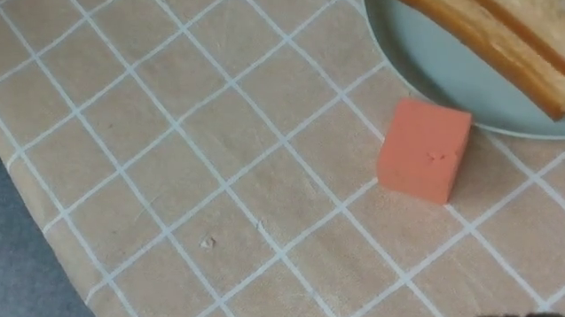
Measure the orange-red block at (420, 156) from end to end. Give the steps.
True span: about 4.4 cm
Edges: (409, 194), (436, 105)
Span in the image = sqrt((436 - 409)^2 + (194 - 105)^2) = 93 px
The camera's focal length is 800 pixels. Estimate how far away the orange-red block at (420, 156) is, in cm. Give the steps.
Distance from the camera = focal length * true span / span in the image = 800 * 4.4 / 93 = 37.8 cm
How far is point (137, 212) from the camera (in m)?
0.43
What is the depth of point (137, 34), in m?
0.47
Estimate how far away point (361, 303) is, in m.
0.39
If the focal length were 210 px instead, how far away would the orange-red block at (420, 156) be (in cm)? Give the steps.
Distance from the camera = focal length * true span / span in the image = 210 * 4.4 / 93 = 9.9 cm
